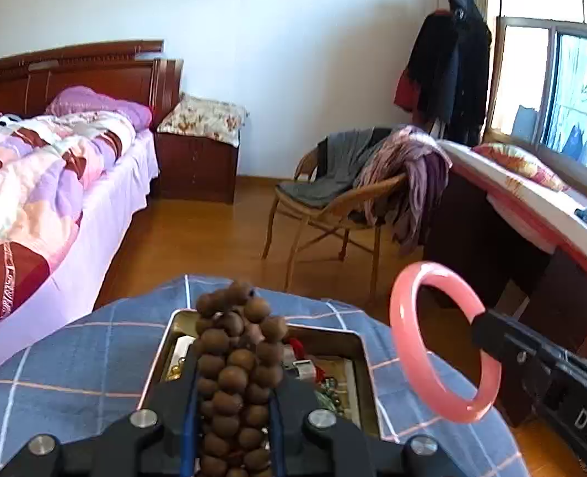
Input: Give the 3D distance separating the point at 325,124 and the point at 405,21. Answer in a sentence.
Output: Measured point to point, the point at 325,124 and the point at 405,21 are 3.8 feet apart.
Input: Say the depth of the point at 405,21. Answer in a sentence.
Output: The distance between the lens and the point at 405,21 is 7.2 feet.
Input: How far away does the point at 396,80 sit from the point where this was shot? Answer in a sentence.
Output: Relative to the camera, the point at 396,80 sits at a depth of 7.8 feet.
